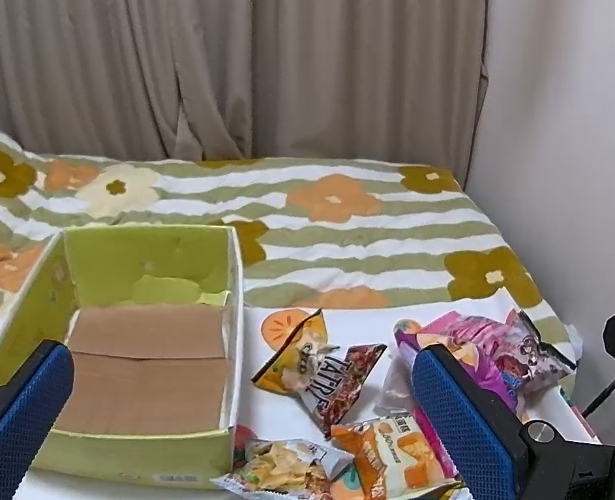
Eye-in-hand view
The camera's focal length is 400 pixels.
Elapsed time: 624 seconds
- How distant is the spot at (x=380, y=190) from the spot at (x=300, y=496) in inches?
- 45.5 in.
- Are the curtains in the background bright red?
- No, they aren't.
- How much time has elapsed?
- The elapsed time is 624 seconds.
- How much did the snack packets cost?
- The photo can't show what the snack packets cost.
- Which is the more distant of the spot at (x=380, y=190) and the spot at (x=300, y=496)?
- The spot at (x=380, y=190).
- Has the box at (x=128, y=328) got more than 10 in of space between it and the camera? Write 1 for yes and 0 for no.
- 1
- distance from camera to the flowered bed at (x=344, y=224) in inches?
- 46.3 in.
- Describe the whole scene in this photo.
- An open container and a group of colorful snack packets sit on a white surface in the foreground, with two blue-padded gripper fingers reaching in from the bottom. Behind them is a bed with a striped, floral cover, and long drapes hang along the back beside a pale wall.
